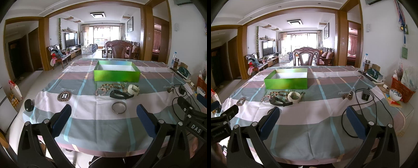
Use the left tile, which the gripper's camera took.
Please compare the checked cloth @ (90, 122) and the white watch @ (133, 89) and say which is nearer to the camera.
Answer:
checked cloth
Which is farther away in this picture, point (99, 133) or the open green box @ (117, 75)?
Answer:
open green box @ (117, 75)
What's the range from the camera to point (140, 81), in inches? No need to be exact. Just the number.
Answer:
19
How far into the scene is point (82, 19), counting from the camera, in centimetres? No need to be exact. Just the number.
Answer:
392
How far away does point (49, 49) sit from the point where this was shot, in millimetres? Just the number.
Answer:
2445
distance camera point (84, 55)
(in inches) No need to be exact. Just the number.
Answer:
181
